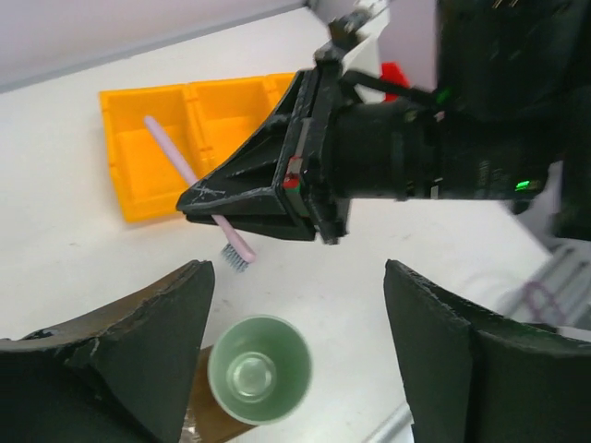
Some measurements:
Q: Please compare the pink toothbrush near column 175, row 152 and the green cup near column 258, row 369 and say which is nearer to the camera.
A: The pink toothbrush.
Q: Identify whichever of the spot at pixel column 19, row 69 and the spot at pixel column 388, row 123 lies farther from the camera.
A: The spot at pixel column 19, row 69.
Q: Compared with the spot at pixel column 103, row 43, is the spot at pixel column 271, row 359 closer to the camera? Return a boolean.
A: True
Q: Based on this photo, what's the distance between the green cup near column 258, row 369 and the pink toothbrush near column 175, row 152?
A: 27.3 centimetres.
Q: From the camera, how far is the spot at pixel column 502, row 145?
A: 17.1 centimetres.
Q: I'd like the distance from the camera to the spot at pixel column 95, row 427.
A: 7.1 centimetres.
